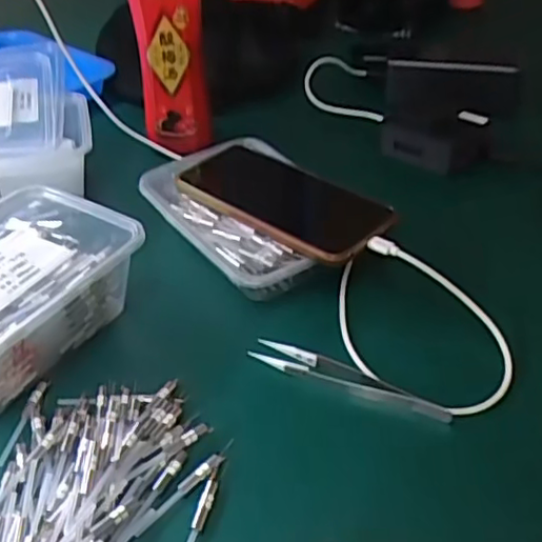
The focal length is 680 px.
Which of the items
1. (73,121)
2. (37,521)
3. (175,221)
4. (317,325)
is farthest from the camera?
(73,121)

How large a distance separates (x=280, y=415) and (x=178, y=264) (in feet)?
0.491

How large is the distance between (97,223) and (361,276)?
0.187 m

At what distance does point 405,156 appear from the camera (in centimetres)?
64.5

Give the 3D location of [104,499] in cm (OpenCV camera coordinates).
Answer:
(-8.6, 11.8, 35.1)

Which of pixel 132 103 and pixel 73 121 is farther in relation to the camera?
pixel 132 103

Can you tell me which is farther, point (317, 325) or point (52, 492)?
point (317, 325)

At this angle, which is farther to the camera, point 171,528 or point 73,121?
point 73,121

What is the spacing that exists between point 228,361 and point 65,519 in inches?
5.76

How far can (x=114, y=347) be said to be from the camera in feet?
1.496

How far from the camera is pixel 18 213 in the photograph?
1.557ft

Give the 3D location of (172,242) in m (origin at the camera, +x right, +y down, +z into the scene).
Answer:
(-0.074, -0.021, 0.509)

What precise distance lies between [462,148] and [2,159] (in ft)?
1.308

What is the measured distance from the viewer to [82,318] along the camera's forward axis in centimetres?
43.7

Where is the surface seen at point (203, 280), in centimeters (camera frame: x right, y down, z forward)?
(-4.9, 0.7, 49.4)

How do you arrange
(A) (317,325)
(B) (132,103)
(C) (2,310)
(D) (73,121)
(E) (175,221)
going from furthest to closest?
(B) (132,103) → (D) (73,121) → (E) (175,221) → (A) (317,325) → (C) (2,310)

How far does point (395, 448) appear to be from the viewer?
0.397 meters

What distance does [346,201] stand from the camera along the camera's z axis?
1.710 feet

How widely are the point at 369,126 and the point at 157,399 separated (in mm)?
389

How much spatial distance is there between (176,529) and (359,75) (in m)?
0.558

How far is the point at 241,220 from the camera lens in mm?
503

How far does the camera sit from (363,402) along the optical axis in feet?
1.347

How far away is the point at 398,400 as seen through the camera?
40.6 centimetres
